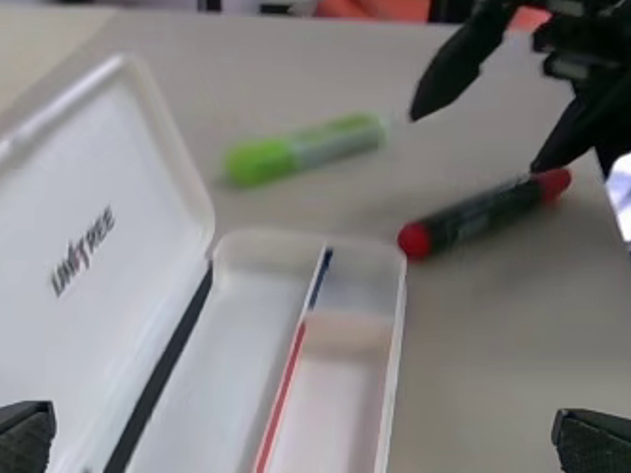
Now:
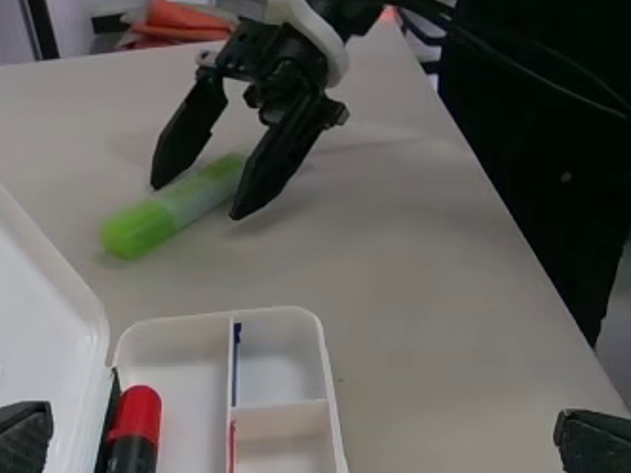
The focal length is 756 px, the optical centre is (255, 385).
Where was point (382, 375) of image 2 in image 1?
[451, 318]
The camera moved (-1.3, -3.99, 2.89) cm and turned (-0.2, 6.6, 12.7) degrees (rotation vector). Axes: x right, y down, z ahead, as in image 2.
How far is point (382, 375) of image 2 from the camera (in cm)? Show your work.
Same point in image 1: (451, 318)
Lens distortion: small
With the camera's turn undone = (451, 318) rotated by (0.2, -6.6, -12.7) degrees = (342, 286)
Disparity in y = 286 - 375 = -89 px
Pixels from centre = 286 - 385 = -99 px
Depth = (focal length × move down - pixels from centre × move ahead) / disparity = (756 × (-3.99) - (-99) × 2.89) / (-89) = (-3016.44 - (-286.11)) / (-89) = -2730.33 / (-89) = 30.7 cm
